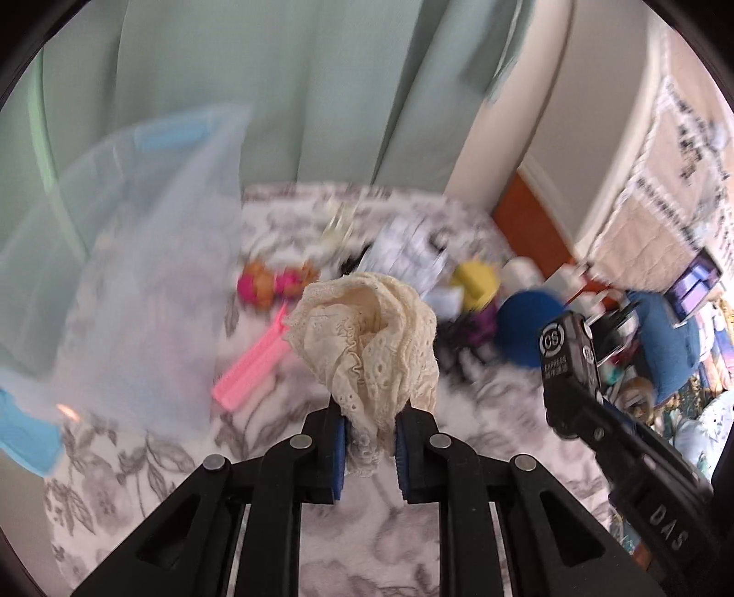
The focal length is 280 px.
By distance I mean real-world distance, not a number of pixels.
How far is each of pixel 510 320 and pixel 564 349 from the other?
140 millimetres

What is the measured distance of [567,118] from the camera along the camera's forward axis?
8.89 inches

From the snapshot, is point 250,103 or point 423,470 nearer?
point 423,470

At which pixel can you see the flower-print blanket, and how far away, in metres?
[405,545], 0.161 metres

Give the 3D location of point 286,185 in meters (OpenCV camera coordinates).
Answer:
(-0.119, -0.194, 0.379)

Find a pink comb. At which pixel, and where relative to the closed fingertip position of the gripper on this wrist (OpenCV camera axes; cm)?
[250, 367], offset (-9.5, 0.8, 8.6)

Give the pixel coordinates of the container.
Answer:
[137,220]

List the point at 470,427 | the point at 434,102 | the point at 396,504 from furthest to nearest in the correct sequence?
the point at 434,102, the point at 470,427, the point at 396,504

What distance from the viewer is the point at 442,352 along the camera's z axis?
0.260 meters

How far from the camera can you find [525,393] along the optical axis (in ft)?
0.818

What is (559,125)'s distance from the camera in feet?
0.803

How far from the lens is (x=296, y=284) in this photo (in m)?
0.257

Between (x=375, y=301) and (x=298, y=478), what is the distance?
7.1 cm

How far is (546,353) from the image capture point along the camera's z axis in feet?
0.431

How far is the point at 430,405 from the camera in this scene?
10.9cm

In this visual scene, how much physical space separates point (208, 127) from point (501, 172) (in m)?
0.452

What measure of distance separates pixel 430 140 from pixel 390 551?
1.652 ft

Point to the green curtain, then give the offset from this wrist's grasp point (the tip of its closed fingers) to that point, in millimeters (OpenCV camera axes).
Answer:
(298, 82), offset (-84, -328, 128)

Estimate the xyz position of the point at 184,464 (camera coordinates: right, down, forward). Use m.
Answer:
(-0.144, 0.119, 0.166)

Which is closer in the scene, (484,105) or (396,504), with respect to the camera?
(396,504)

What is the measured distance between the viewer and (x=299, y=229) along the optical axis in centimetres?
33.2
